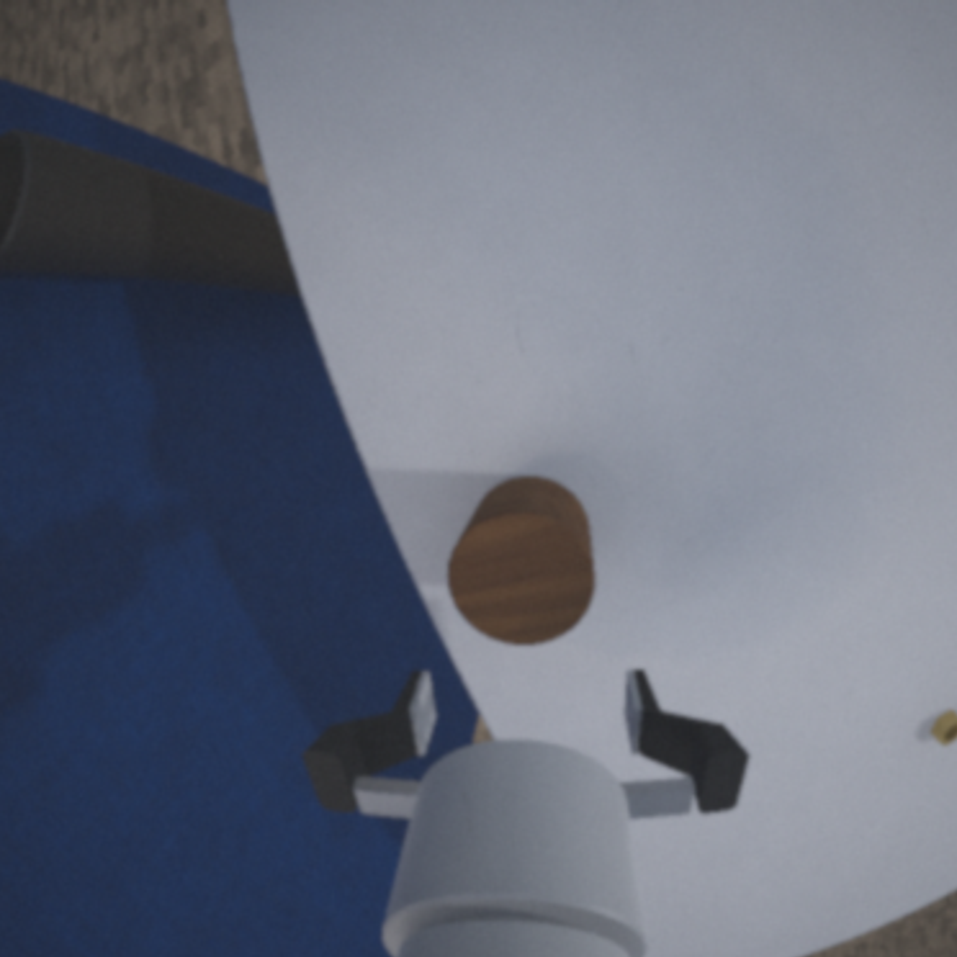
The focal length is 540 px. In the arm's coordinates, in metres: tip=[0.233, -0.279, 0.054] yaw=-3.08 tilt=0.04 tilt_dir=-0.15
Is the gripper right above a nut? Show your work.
Nut: at (953, 726)
Going straight down, the gripper lands at: (536, 620)
Gap right in the image ~ 0.250 m
Gap up in the image ~ -0.090 m
Image right, in the arm's axes = (cos(yaw), sin(yaw)) = (cos(-3.08), sin(-3.08)) = (-0.998, -0.062)
Image up, in the arm's axes = (-sin(yaw), cos(yaw)) = (0.062, -0.998)
Move = gap right * image right + gap up * image up = 0.250 * (-0.998, -0.062) + (-0.090) * (0.062, -0.998) = (-0.255, 0.074) m
New position = tip + move = (0.233, -0.279) + (-0.255, 0.074) = (-0.022, -0.205) m
Distance to move = sqrt((-0.255)**2 + 0.074**2) = 0.266 m
Lined up (within 0.02 m)? 0.266 >= 0.02, so no
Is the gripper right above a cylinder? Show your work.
Cylinder: at (523, 562)
Going straight down, the gripper lands at: (536, 620)
Gap right in the image ~ 0.000 m
Gap up in the image ~ 0.049 m
Image right, in the arm's axes = (cos(yaw), sin(yaw)) = (cos(-3.08), sin(-3.08)) = (-0.998, -0.062)
Image up, in the arm's axes = (-sin(yaw), cos(yaw)) = (0.062, -0.998)
Move = gap right * image right + gap up * image up = 0.000 * (-0.998, -0.062) + 0.049 * (0.062, -0.998) = (0.003, -0.049) m
New position = tip + move = (0.233, -0.279) + (0.003, -0.049) = (0.236, -0.328) m
Distance to move = sqrt(0.003**2 + (-0.049)**2) = 0.049 m
Lined up (within 0.02 m)? 0.049 >= 0.02, so no
